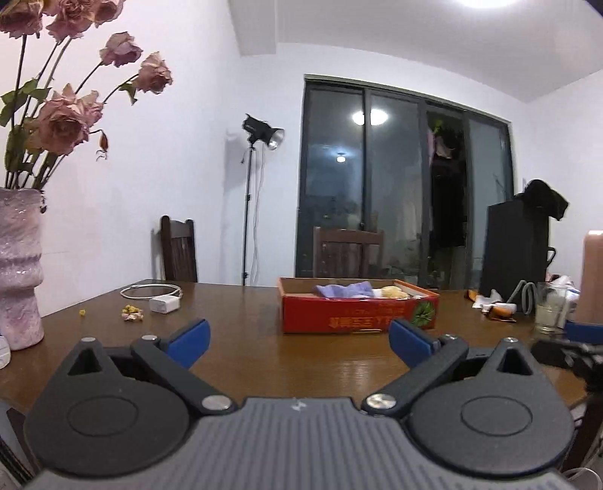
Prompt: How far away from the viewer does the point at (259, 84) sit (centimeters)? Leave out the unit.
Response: 215.3

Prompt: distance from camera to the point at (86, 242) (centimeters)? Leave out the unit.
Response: 56.5

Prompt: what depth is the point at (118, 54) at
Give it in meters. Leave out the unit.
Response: 0.260

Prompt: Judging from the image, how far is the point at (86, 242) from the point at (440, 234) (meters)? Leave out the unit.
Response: 2.810

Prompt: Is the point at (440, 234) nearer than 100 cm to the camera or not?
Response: Nope

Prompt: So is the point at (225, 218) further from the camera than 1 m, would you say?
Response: Yep

